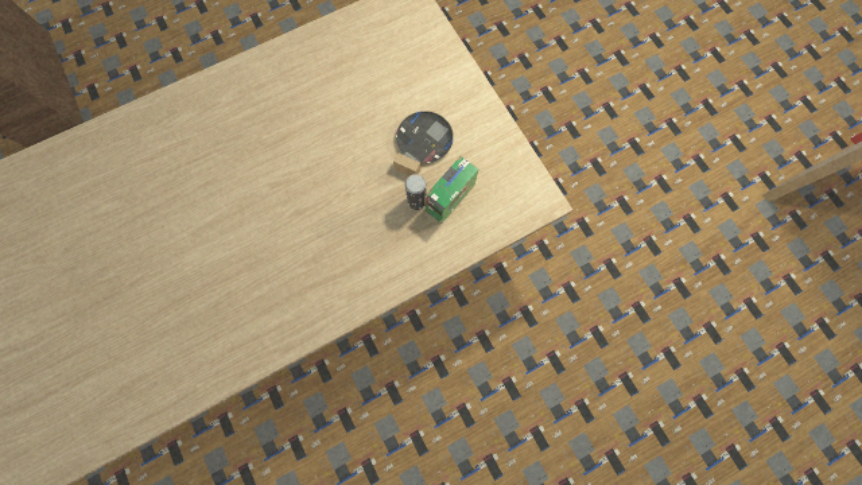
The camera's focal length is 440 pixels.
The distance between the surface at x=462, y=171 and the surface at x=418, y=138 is 22.0 centimeters.
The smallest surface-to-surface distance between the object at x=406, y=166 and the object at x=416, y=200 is 4.2 centimeters.
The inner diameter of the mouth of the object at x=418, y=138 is 15.9 centimeters.
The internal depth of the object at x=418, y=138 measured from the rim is 1.3 centimeters.
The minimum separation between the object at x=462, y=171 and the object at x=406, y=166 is 8.0 centimeters.
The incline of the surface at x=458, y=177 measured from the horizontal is 1°.
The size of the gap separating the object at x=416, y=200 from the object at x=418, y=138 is 8.3 centimeters.
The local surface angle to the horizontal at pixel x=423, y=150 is 0°.
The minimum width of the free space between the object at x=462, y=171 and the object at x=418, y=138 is 5.8 centimeters.
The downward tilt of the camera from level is 76°.
